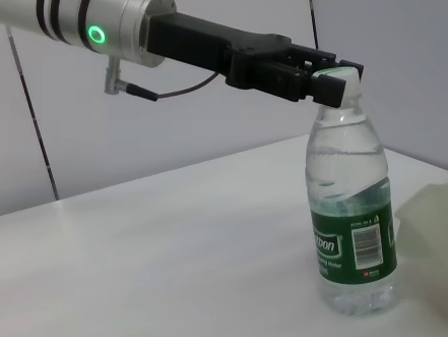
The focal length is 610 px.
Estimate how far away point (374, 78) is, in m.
0.819
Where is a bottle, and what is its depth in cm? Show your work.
Position in the image: (348, 186)
Edges: (335, 69), (362, 314)
Apparent size = √((362 − 335)² + (314 − 69)²) = 246 px
Actual size ≈ 18.0 cm
Distance = focal length × actual size / apparent size = 610 × 18.0 / 246 = 44.6 cm
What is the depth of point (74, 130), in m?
0.836
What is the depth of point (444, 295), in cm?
47.0
